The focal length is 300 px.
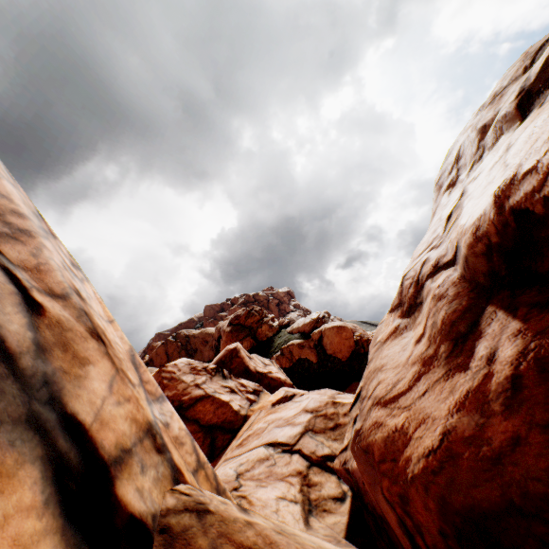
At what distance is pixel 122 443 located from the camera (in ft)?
16.3

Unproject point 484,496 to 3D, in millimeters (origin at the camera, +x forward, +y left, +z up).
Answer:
(4129, -2784, -2943)

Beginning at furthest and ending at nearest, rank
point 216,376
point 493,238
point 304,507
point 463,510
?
point 216,376 → point 304,507 → point 493,238 → point 463,510

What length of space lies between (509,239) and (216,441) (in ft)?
53.5

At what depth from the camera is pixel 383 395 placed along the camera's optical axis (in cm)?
685

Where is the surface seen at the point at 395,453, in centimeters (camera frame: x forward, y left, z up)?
(558, -218, -323)

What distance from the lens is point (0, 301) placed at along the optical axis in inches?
161

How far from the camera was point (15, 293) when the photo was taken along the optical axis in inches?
174

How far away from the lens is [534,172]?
4668mm

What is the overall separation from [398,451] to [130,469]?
4.54 m

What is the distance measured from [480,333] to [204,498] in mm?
5725

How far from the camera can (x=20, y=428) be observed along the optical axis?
3.45m

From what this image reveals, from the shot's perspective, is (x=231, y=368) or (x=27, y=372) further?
(x=231, y=368)

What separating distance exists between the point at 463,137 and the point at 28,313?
15.7 metres

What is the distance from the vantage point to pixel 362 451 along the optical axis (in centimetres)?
643

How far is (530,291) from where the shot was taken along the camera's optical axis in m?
5.03

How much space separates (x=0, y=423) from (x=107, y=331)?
3.71 m

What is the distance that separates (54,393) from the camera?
4161 mm

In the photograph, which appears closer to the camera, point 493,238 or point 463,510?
point 463,510

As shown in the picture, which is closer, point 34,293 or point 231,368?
point 34,293

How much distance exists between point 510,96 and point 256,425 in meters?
16.0

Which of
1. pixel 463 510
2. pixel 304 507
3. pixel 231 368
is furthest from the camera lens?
pixel 231 368

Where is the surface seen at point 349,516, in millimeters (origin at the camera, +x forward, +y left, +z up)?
(7999, -1934, -6209)
